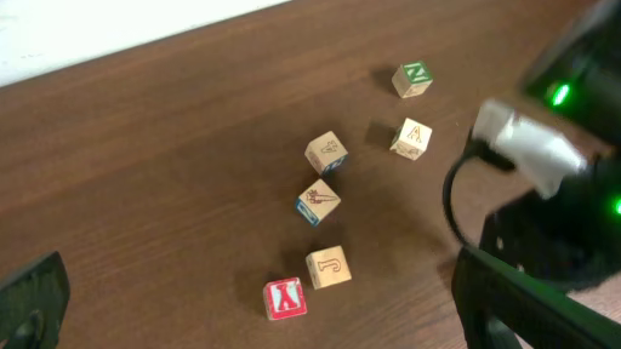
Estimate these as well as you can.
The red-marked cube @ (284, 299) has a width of 3.3 centimetres.
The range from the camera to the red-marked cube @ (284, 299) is 33.8 centimetres.
